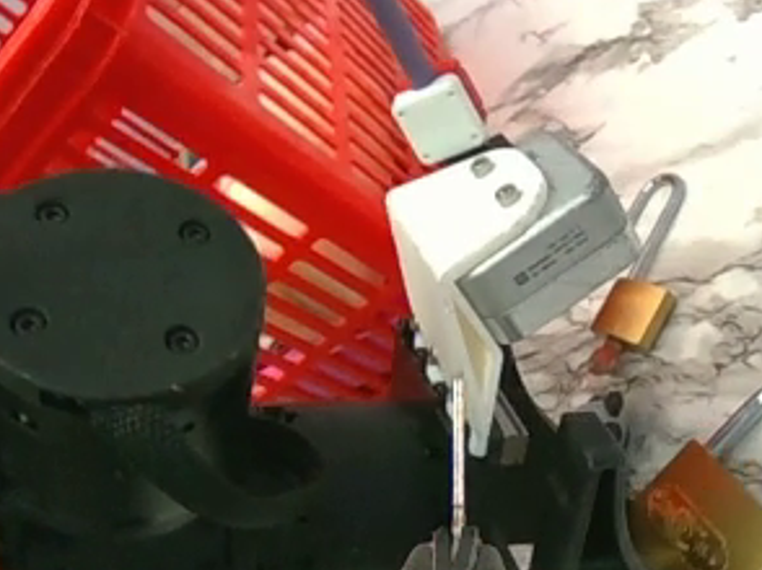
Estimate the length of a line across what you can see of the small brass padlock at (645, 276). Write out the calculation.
Actual size: about 8.5 cm
Opposite edges: (619, 358), (679, 176)
Apparent size = sqrt((679 - 619)^2 + (358 - 176)^2) = 192 px
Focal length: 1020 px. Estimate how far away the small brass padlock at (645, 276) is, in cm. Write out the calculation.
Distance from the camera = focal length * actual size / apparent size = 1020 * 8.5 / 192 = 45.2 cm
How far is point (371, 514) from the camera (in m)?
0.269
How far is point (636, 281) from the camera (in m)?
0.420
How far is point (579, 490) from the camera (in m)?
0.252
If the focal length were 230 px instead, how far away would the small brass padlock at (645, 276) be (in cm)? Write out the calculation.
Distance from the camera = focal length * actual size / apparent size = 230 * 8.5 / 192 = 10.2 cm
